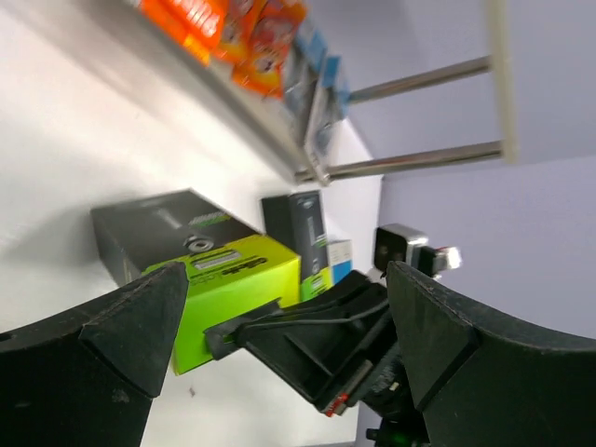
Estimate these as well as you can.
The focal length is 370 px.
What is the distance between the camera and the spot at pixel x=218, y=233 in cm?
Answer:
29.4 cm
Checking: how far is the spot at pixel x=516, y=202 from my camera right now in cm?
Answer:
88.1 cm
From the camera's point of view, is the spot at pixel x=256, y=391 more than 90 cm away?
Answer:
no
Compared with the spot at pixel x=474, y=229, is the spot at pixel x=451, y=291 farther from the camera?
Answer:
no
Roughly how far is the spot at pixel x=218, y=233 from the spot at pixel x=286, y=322 in the actual scene in cm?
Answer:
9.6 cm
